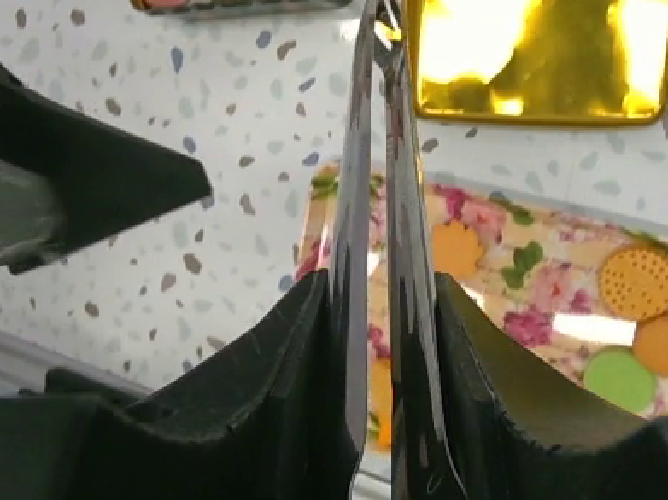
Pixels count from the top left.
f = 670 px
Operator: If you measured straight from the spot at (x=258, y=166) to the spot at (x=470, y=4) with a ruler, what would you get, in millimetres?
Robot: 212 millimetres
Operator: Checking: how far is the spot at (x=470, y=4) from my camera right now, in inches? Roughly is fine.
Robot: 18 inches
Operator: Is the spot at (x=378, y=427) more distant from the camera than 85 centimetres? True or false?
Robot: false
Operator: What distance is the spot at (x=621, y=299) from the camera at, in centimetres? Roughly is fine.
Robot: 42 centimetres
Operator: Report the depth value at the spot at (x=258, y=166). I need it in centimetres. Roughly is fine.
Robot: 55 centimetres
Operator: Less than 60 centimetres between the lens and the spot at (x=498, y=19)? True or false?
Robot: true
